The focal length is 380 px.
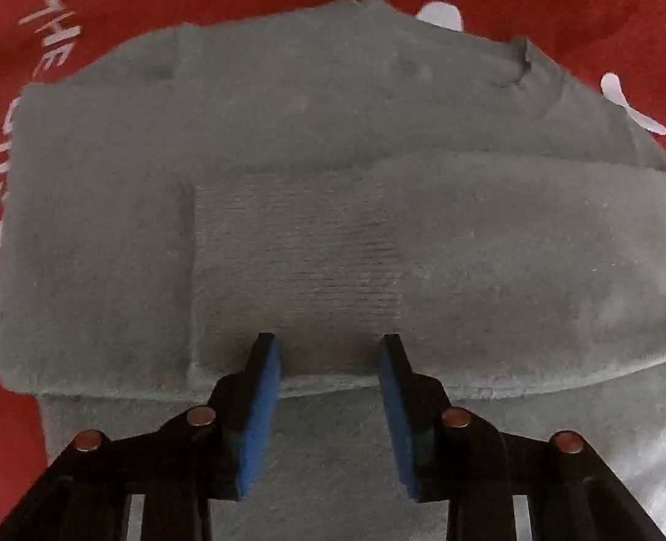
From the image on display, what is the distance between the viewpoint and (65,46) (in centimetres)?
17.9

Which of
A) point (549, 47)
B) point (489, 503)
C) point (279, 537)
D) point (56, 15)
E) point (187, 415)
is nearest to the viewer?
point (489, 503)

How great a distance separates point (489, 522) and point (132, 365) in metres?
0.125

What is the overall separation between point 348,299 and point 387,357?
3.6cm

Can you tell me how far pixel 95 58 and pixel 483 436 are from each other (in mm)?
271

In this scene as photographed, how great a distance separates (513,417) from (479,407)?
2.1 cm

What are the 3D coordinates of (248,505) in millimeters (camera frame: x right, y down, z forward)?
(-31, 90, 123)

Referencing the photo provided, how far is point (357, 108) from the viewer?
7.00 inches

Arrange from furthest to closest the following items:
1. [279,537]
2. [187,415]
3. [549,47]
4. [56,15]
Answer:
[549,47]
[56,15]
[279,537]
[187,415]

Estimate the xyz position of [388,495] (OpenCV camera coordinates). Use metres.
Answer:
(0.022, 0.090, 0.131)

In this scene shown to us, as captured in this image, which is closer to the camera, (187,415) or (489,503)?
(489,503)

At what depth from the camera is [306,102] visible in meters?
0.172

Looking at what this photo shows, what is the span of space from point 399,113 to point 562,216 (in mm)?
103

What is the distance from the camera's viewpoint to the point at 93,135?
5.70 inches

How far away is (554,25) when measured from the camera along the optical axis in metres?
0.205

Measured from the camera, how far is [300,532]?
122 mm

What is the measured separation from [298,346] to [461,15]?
0.241 meters

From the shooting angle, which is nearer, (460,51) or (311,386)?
(311,386)

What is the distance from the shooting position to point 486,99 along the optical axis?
201 mm

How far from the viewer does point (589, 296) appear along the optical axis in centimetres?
16.6

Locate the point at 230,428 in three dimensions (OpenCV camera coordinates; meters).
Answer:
(-0.022, 0.035, 0.076)

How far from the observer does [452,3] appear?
200mm

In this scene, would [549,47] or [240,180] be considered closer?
[240,180]
